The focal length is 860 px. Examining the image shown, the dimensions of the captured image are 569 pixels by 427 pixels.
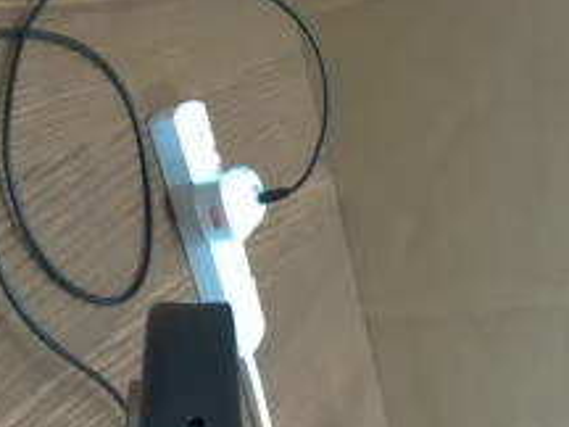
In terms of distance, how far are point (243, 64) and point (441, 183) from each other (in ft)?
0.983

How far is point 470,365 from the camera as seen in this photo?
1.068m

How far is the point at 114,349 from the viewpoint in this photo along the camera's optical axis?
559 mm

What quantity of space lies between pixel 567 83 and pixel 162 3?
0.464 meters

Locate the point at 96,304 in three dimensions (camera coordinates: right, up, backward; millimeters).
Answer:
(-123, -59, -547)

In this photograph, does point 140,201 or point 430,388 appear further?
point 430,388

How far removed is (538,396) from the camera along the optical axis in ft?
3.450

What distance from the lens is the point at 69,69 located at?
0.565 m

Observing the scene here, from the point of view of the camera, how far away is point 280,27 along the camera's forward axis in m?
0.966

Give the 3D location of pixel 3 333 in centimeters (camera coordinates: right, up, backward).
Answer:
(-15.6, -6.6, -46.0)

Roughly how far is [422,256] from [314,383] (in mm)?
237

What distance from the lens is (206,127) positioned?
2.246 feet

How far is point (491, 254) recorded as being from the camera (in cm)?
102.3

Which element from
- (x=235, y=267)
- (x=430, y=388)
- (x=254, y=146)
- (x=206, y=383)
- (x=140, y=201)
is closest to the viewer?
(x=206, y=383)

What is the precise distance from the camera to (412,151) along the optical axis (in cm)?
102.1

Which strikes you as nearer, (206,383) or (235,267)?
(206,383)

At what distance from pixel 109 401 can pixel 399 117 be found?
0.578 meters

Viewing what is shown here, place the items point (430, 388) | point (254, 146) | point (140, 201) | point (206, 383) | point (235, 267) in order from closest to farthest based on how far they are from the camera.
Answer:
1. point (206, 383)
2. point (140, 201)
3. point (235, 267)
4. point (254, 146)
5. point (430, 388)

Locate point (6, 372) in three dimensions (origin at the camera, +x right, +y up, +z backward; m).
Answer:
(-0.154, -0.088, -0.456)

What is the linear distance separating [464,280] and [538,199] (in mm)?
129

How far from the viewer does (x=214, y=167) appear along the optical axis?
26.89 inches

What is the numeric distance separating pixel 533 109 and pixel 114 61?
0.519 metres

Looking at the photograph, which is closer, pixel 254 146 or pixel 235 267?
pixel 235 267
